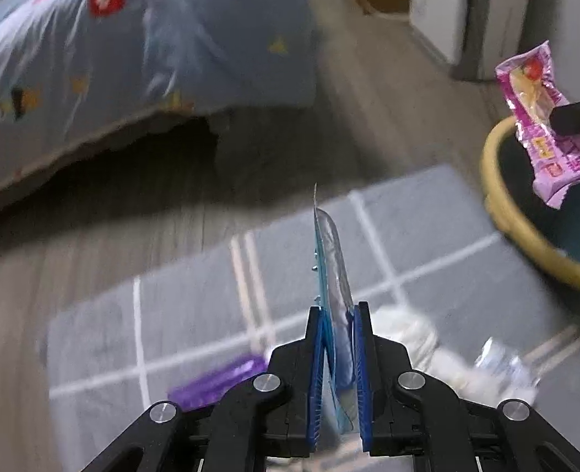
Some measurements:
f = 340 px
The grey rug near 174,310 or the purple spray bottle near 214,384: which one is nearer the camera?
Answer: The purple spray bottle.
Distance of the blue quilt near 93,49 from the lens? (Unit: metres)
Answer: 0.475m.
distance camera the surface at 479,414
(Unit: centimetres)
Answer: 6.1cm.
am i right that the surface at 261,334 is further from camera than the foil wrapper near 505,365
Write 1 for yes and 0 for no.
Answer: 1
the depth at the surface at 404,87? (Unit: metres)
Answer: 0.850m.
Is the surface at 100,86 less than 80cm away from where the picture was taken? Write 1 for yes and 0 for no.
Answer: 1
